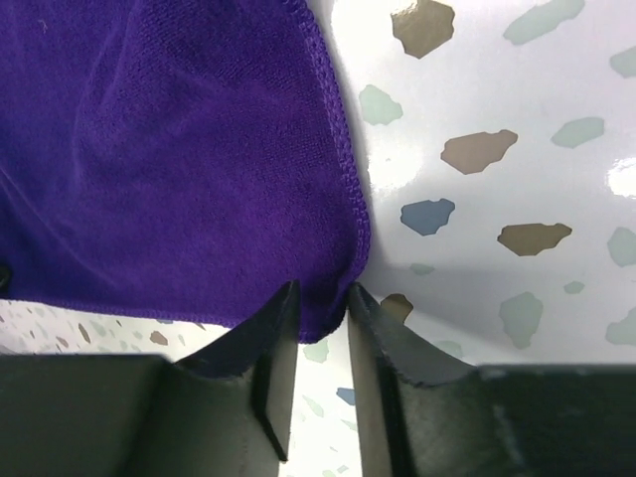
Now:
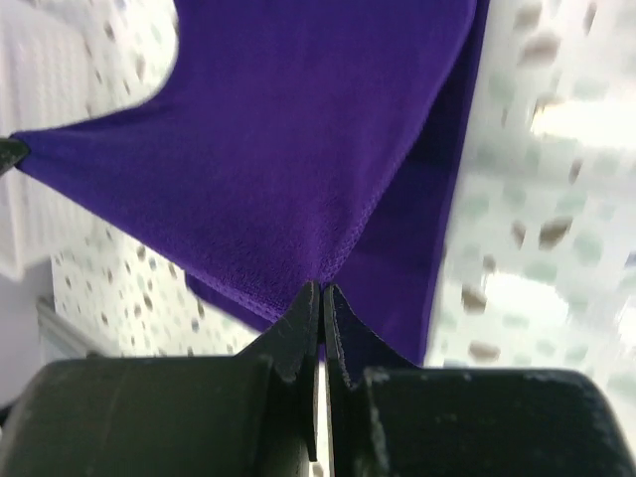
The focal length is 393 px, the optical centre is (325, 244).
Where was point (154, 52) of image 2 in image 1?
out of view
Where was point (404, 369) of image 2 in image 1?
on the gripper
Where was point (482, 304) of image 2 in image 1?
[453, 22]
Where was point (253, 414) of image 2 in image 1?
on the gripper
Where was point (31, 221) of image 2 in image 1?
out of view
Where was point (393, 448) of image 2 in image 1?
on the gripper
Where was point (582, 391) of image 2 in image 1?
on the gripper
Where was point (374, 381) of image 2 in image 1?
on the gripper
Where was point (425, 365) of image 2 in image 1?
on the gripper
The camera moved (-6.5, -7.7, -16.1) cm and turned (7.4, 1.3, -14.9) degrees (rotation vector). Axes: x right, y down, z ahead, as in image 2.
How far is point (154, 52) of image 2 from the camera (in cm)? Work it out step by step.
Same point in image 1: out of view, so can't triangulate
Depth ~ 41.8 cm
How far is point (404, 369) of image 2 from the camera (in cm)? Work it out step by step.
Same point in image 1: it moves with the camera, so can't triangulate
Depth ~ 3.3 cm
